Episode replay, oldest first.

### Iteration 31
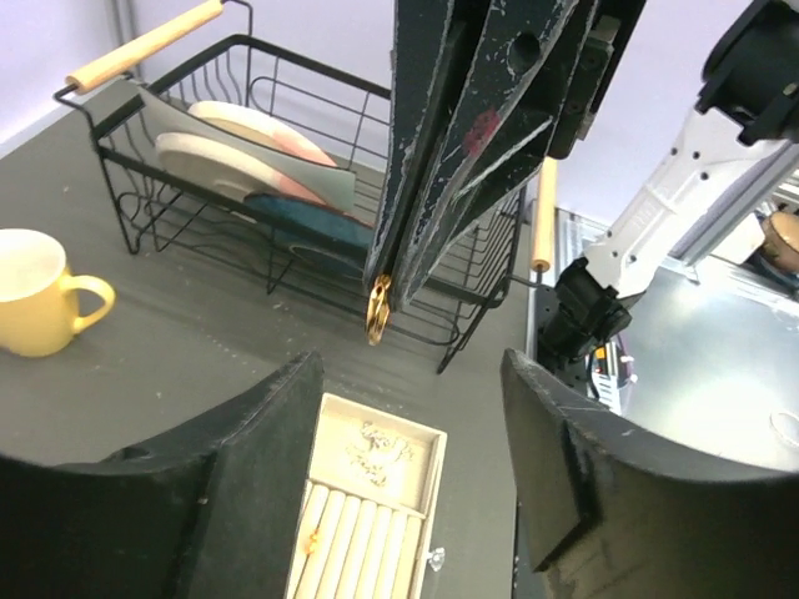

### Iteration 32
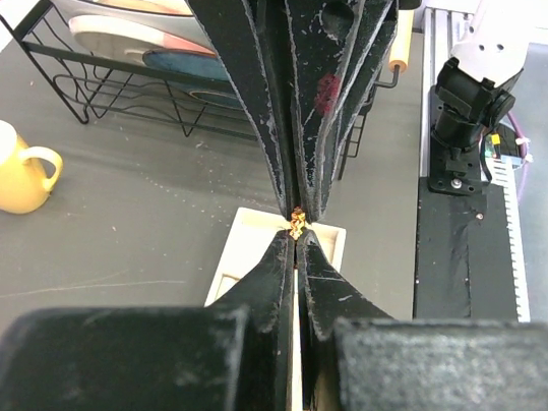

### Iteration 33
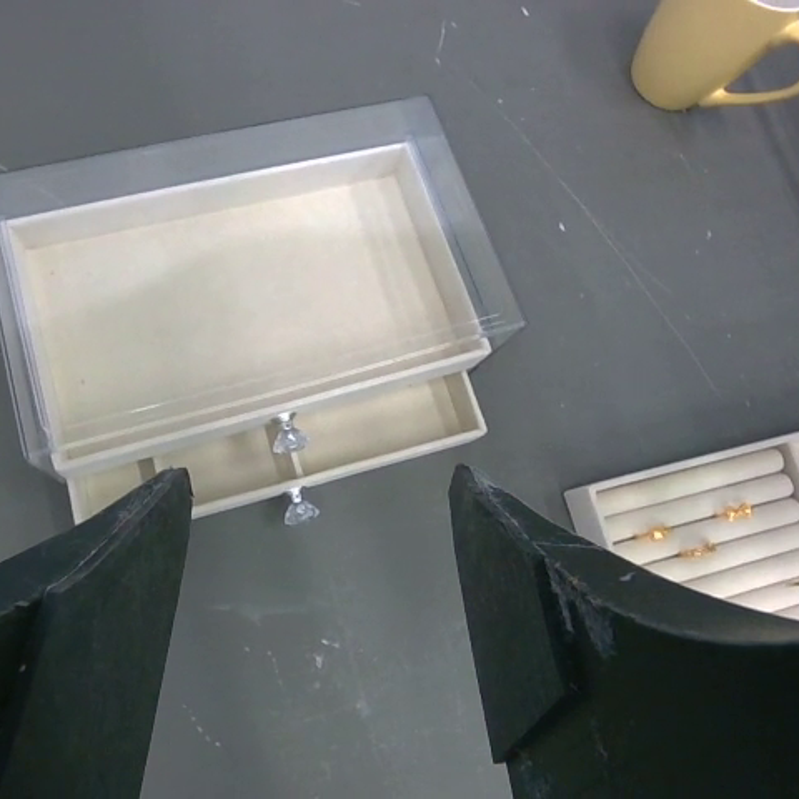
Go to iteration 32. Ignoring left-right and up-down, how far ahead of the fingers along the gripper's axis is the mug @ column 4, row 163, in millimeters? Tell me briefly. Estimated 211 mm.
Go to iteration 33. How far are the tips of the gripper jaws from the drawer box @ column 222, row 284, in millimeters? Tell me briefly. About 231 mm.
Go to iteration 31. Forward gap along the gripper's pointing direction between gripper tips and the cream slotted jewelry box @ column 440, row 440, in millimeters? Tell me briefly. 128 mm ahead.
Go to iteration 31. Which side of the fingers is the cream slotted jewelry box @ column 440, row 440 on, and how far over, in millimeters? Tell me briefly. Roughly 32 mm right.
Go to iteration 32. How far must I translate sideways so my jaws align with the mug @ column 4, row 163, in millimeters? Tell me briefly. That's 317 mm left.
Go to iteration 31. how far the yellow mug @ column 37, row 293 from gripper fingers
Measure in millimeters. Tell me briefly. That's about 390 mm.
